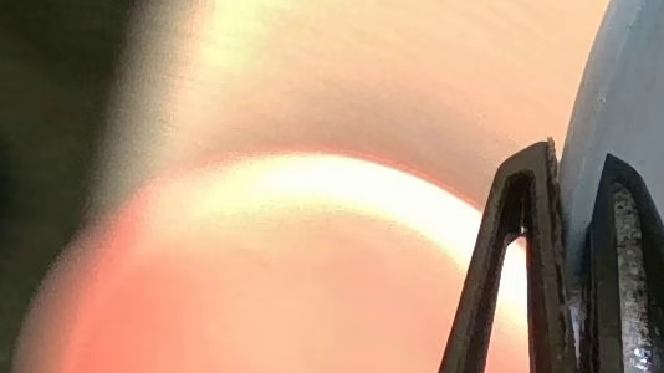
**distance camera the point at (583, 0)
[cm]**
Around 31.3 centimetres.

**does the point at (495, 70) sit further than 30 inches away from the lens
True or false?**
false

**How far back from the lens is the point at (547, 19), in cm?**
Maybe 31.7 centimetres.

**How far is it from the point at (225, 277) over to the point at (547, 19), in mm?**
Looks like 164 millimetres.

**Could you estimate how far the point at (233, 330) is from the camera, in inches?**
Around 13.3 inches.

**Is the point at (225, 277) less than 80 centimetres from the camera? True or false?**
true

